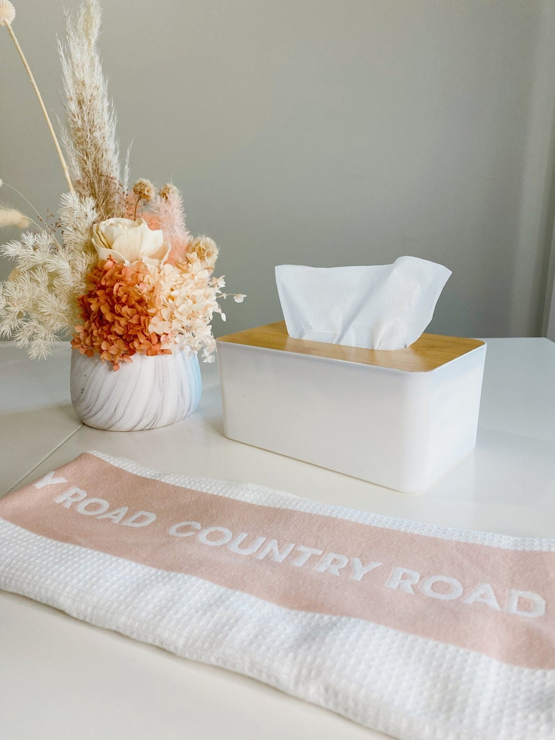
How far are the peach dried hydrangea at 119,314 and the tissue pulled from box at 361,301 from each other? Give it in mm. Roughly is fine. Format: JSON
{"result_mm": 224}
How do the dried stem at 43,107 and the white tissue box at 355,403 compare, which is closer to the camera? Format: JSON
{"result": "white tissue box"}
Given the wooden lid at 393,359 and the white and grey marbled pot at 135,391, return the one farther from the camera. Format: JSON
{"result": "white and grey marbled pot"}
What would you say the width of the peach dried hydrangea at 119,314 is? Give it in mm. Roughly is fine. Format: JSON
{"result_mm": 98}
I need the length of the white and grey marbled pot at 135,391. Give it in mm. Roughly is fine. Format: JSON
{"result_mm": 127}
